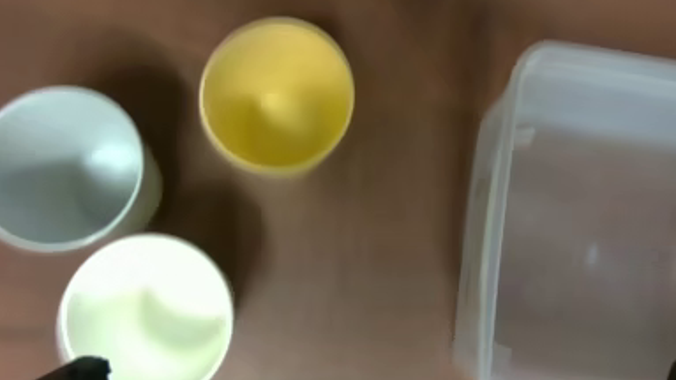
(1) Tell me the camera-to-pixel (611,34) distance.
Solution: 388mm
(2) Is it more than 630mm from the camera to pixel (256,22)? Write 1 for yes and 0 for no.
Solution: 0
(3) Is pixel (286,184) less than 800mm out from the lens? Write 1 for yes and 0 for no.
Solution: 1
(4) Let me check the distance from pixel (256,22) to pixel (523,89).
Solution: 181mm
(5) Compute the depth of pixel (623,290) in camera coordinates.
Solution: 364mm
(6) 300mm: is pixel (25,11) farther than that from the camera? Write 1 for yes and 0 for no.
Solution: 1
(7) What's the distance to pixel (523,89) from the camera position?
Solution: 290mm
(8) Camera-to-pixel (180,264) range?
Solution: 318mm
